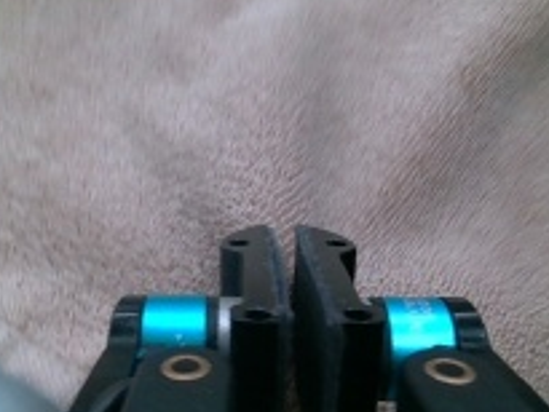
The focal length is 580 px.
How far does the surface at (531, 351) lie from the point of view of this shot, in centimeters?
11.6 cm
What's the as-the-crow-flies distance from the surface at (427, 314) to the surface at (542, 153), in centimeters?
10.0 cm
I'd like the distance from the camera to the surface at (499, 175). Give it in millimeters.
155 mm
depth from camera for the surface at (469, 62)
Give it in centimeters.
17.3 cm
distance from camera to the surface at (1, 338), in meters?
0.099 m
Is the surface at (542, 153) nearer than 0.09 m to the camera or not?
nope
